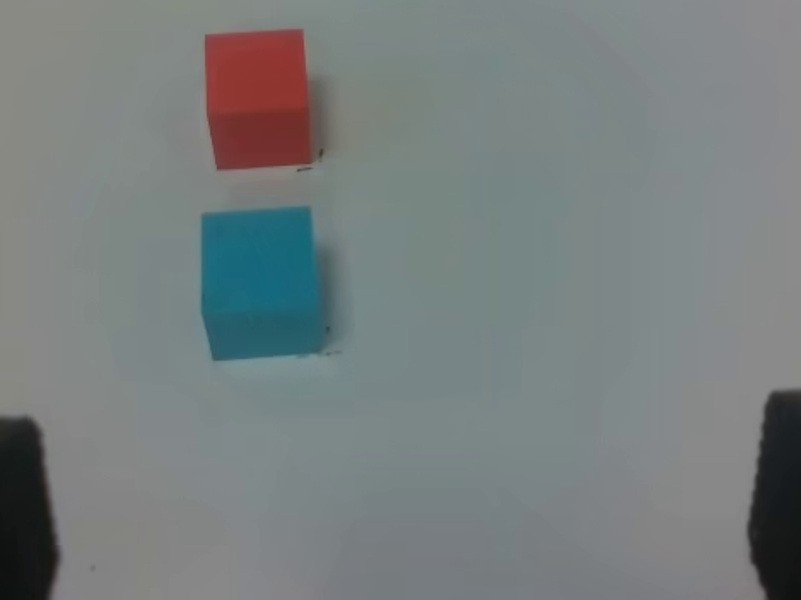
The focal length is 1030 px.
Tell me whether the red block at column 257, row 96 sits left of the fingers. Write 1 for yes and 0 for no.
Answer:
1
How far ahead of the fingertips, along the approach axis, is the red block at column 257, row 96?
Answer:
28.8 cm
